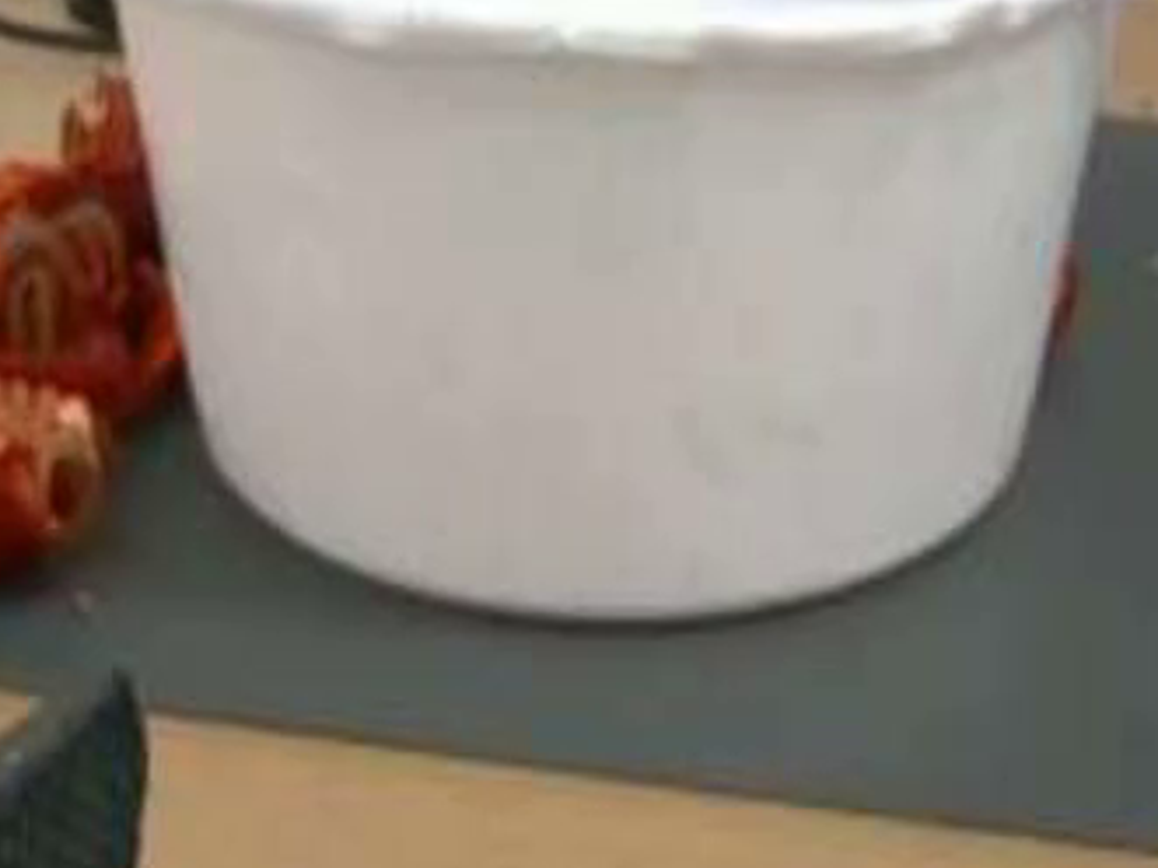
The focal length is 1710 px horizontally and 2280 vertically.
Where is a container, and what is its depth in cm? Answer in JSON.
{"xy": [624, 145], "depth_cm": 26.8}
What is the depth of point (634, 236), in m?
0.277
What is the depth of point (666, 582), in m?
0.310
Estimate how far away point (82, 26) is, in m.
0.680
